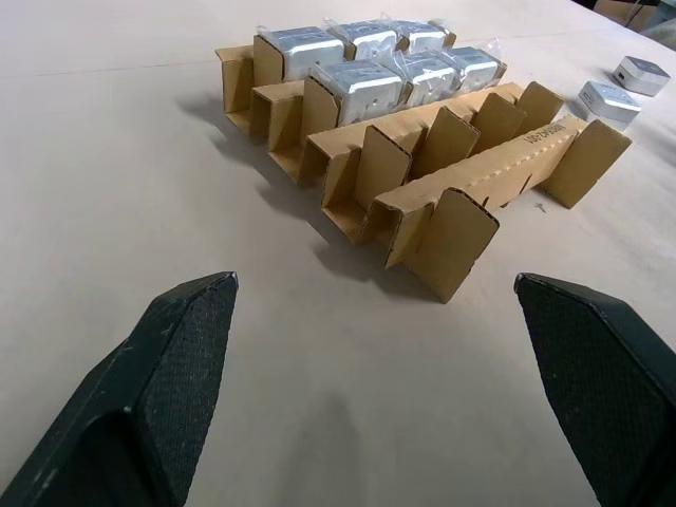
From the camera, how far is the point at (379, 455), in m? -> Approx. 0.126 m.
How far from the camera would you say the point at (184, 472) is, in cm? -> Approx. 6.9 cm.
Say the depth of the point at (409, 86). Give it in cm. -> Approx. 21.4 cm.
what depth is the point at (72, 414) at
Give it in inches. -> Approx. 2.2 in.
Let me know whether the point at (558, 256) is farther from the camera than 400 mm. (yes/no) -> No.
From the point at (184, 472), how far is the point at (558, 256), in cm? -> Approx. 21.2 cm.
